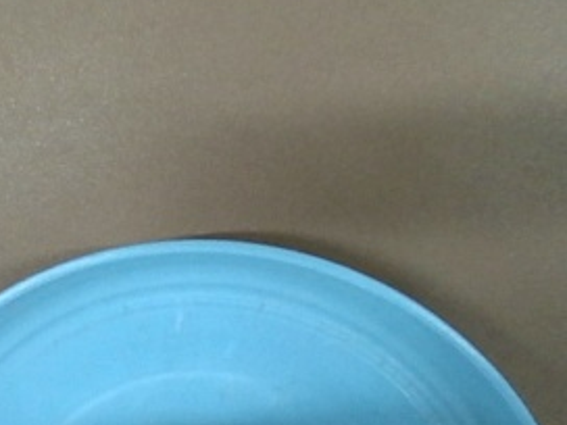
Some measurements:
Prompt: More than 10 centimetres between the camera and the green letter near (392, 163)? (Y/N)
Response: I don't see a green letter.

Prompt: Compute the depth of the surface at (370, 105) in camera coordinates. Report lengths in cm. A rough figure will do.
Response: 23 centimetres.

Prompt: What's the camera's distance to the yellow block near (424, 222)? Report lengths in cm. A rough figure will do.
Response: There isn't a yellow block in this view.

